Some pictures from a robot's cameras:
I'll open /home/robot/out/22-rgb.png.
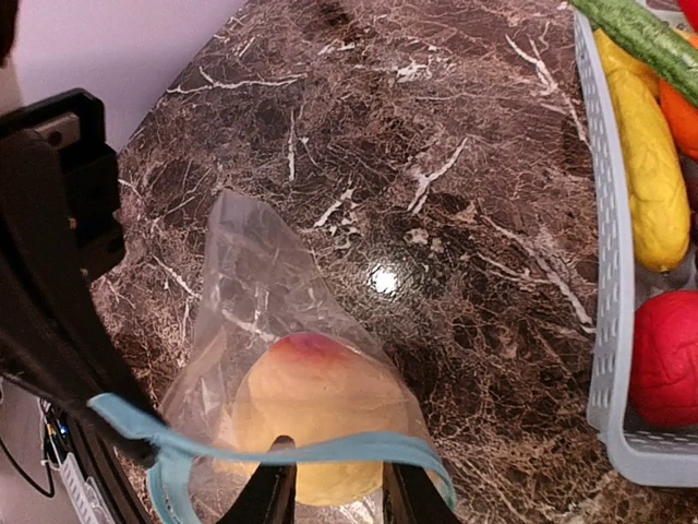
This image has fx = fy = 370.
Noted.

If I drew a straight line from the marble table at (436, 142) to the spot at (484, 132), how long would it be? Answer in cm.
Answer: 3.6 cm
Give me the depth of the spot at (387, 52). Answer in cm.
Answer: 31.5 cm
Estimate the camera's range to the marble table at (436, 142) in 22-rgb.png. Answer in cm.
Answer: 25.8 cm
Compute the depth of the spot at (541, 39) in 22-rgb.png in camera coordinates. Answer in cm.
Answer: 24.8 cm
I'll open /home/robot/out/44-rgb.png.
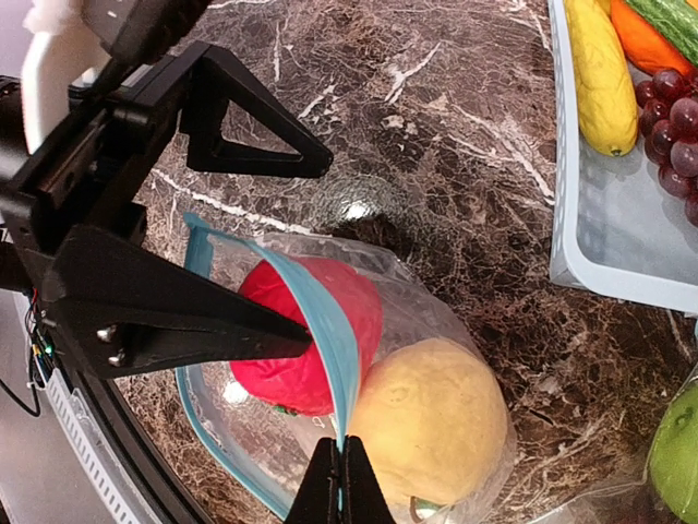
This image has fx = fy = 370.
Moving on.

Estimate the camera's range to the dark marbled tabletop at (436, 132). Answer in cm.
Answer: 24.1 cm
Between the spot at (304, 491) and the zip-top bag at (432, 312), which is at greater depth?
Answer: the zip-top bag at (432, 312)
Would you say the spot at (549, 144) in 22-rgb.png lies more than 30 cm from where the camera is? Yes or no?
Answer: no
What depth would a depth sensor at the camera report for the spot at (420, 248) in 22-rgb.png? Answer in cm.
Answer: 23.6 cm
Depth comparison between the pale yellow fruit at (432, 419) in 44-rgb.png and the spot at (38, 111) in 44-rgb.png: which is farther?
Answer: the pale yellow fruit at (432, 419) in 44-rgb.png
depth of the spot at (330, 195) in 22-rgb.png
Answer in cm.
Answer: 28.3 cm
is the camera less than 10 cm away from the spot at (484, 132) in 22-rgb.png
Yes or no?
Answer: no
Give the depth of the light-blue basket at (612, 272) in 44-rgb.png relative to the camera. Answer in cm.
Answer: 11.4 cm
